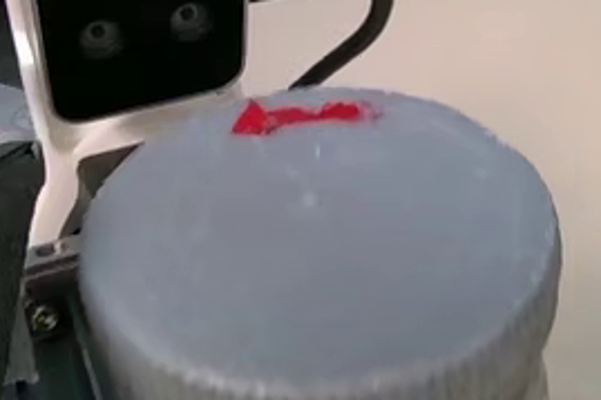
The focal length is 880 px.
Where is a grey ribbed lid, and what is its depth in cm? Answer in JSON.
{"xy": [325, 291], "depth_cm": 8.4}
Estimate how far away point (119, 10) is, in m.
0.160
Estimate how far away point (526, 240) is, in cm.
8.7
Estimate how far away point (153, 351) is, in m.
0.082
